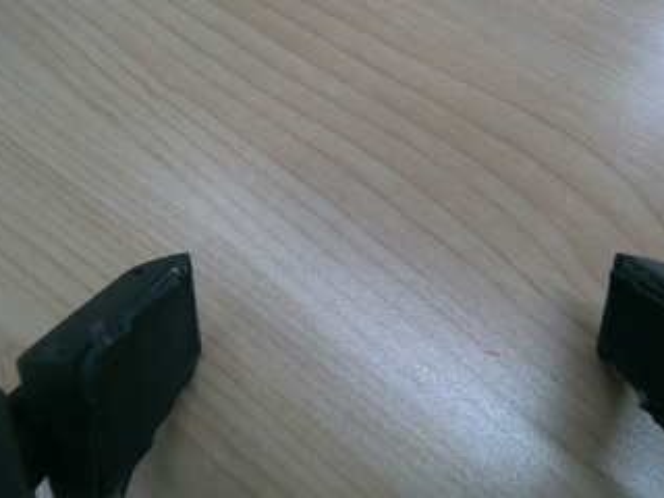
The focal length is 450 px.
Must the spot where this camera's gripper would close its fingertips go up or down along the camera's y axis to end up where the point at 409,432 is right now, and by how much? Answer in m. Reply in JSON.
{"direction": "down", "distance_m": 0.031}

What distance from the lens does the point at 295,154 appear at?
0.411 ft

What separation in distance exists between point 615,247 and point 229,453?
3.96 inches

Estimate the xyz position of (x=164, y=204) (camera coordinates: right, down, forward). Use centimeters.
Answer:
(-4.3, -1.2, 12.0)

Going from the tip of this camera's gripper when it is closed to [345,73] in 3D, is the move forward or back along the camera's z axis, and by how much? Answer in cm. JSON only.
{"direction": "forward", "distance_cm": 2.7}

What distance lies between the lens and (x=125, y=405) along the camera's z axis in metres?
0.064

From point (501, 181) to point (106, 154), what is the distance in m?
0.108

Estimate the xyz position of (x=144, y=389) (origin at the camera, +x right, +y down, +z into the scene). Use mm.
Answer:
(-28, 21, 69)

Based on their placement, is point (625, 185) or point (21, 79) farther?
point (21, 79)

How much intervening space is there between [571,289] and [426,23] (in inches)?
3.88

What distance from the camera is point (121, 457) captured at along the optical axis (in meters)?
0.063

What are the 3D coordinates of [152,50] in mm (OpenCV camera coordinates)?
(-57, -64, 148)

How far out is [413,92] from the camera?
134 mm

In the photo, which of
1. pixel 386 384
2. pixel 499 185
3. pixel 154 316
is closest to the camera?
pixel 154 316

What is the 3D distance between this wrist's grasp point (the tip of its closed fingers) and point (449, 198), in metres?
0.025

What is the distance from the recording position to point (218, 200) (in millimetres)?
120

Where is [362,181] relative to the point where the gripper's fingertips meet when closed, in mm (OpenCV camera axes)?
(-7, -24, 8)

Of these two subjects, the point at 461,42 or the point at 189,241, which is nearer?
the point at 189,241

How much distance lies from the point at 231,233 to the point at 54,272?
0.141 ft

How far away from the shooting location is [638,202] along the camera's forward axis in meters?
0.112

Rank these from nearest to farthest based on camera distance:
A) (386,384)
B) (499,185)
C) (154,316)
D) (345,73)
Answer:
(154,316) < (386,384) < (499,185) < (345,73)

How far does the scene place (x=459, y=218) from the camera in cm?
11.3

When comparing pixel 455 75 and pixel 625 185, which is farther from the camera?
pixel 455 75

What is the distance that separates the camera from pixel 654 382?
0.231 feet

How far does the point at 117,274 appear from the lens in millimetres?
111

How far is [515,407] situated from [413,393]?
2.1cm

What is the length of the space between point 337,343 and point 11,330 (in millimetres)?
74
